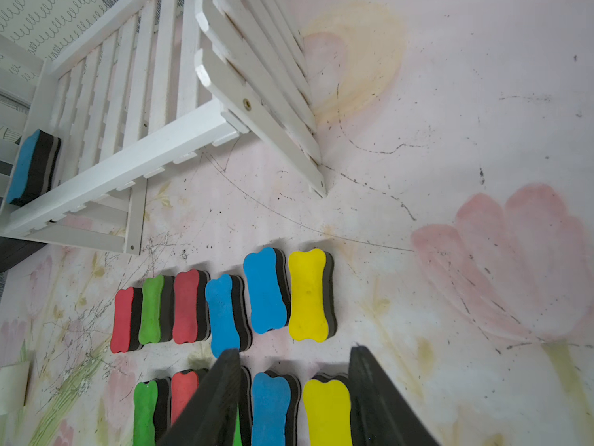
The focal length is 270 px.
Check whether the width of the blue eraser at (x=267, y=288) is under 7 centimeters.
yes
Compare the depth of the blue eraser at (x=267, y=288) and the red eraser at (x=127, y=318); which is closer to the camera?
the blue eraser
